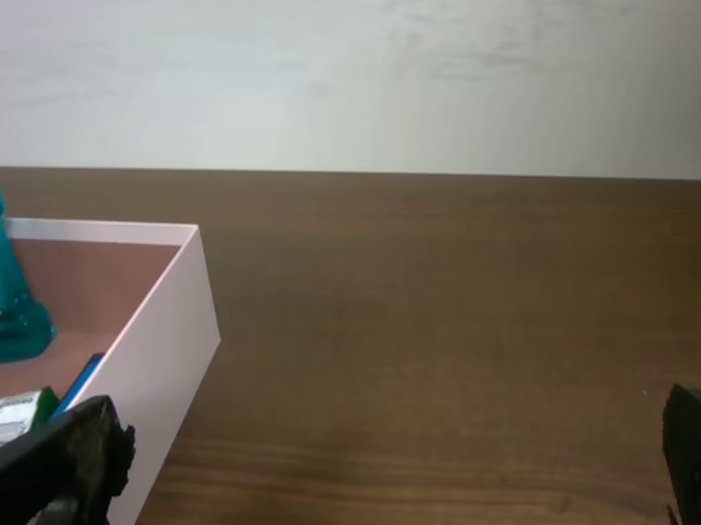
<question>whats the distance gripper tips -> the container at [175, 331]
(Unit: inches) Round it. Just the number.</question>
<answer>9</answer>
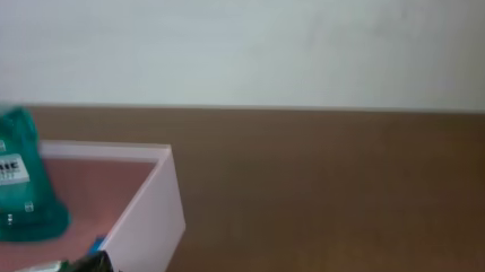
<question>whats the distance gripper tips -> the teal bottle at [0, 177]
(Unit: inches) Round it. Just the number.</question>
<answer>13</answer>
